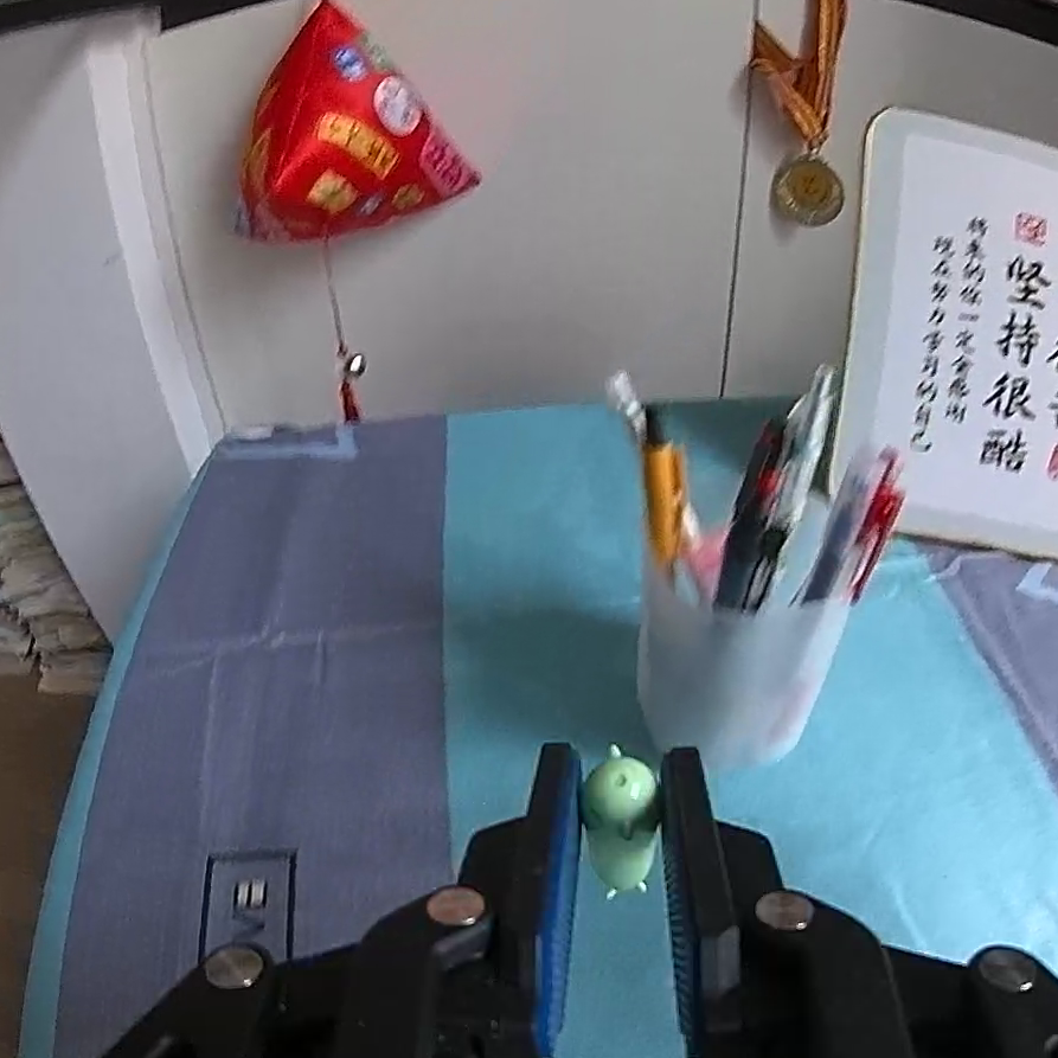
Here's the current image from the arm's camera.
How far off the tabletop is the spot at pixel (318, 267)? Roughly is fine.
Around 5 centimeters
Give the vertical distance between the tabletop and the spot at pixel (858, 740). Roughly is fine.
Around 0 centimeters
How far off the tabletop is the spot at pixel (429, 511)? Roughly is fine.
Around 0 centimeters
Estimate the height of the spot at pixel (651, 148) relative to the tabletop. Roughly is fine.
Around 14 centimeters
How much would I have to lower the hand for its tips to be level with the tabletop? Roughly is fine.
Around 13 centimeters
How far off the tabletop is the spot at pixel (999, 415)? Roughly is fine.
Around 7 centimeters
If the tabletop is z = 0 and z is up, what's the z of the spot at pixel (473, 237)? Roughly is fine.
Around 6 centimeters
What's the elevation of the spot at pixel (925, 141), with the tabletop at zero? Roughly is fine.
Around 21 centimeters
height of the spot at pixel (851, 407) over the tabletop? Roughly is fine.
Around 6 centimeters
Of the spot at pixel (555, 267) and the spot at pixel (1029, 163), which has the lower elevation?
The spot at pixel (555, 267)
